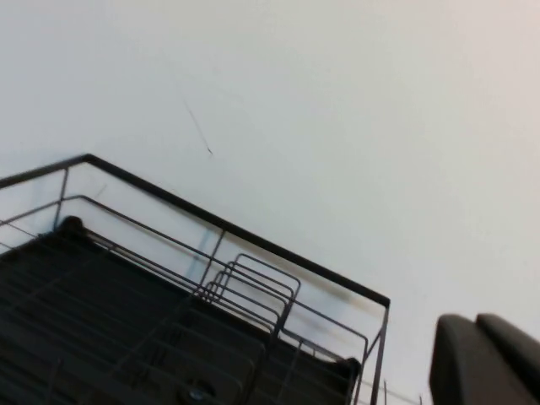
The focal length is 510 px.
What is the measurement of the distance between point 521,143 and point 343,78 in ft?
0.590

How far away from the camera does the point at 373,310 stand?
23.04 inches

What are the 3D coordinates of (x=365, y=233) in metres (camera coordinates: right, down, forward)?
(0.110, 0.027, 0.548)

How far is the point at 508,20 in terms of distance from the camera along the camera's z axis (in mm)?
456

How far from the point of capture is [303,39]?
49.1cm

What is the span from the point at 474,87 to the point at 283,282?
288 millimetres

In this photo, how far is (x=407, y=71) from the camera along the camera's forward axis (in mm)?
484

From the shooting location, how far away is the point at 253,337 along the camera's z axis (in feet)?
1.868

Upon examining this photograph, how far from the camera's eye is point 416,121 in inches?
19.63

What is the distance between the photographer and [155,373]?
1.564ft

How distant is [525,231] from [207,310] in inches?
13.63

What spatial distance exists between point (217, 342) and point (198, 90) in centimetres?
26.5

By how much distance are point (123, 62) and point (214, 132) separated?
0.117 metres

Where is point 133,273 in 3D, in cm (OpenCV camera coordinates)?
(-14.9, 7.5, 58.7)

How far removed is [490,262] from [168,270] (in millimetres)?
354

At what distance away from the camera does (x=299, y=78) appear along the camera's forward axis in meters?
0.504

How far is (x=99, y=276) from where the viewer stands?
56.2 cm

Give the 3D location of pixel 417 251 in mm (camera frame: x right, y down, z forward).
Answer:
(164, 46, 546)
